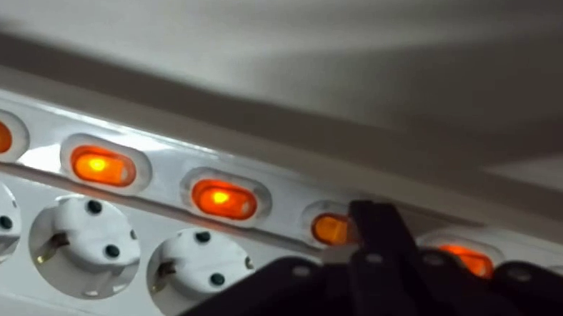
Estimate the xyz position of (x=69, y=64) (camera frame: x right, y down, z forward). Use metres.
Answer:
(-0.081, -0.036, 0.202)

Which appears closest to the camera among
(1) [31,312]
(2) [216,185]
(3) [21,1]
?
(2) [216,185]

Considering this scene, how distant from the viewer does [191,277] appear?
0.202m

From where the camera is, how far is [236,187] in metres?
0.176

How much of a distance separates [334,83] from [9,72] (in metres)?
0.119

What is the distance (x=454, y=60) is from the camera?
0.640 ft

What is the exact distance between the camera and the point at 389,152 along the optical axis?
0.677 feet

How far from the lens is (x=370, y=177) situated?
0.192 meters

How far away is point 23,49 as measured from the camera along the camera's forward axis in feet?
0.660

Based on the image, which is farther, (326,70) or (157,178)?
(326,70)

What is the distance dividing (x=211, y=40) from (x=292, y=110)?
0.132 feet

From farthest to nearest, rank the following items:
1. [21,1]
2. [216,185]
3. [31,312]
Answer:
[31,312] > [21,1] > [216,185]

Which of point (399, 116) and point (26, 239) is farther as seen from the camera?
point (399, 116)

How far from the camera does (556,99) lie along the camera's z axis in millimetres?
198

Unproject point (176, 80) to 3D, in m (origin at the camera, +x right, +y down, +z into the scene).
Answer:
(-0.040, -0.030, 0.202)

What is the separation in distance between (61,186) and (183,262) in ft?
0.174

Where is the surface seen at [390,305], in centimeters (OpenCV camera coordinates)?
(2.1, 2.9, 10.0)

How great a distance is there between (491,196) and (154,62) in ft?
0.466

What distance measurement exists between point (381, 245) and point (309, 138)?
7.8cm

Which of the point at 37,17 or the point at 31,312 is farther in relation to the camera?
the point at 31,312

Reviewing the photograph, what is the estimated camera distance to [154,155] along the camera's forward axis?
0.175 metres

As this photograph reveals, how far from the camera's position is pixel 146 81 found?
0.203 meters

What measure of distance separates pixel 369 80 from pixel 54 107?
111 mm
